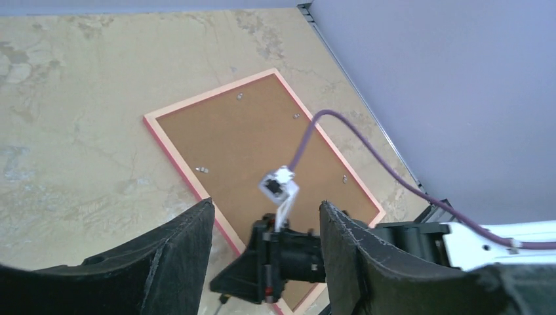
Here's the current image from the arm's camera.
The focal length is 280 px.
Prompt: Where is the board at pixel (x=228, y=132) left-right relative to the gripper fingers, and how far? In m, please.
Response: 0.099 meters to the left, approximately.

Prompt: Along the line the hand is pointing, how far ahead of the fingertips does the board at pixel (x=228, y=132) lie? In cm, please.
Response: Something like 33.7 centimeters.

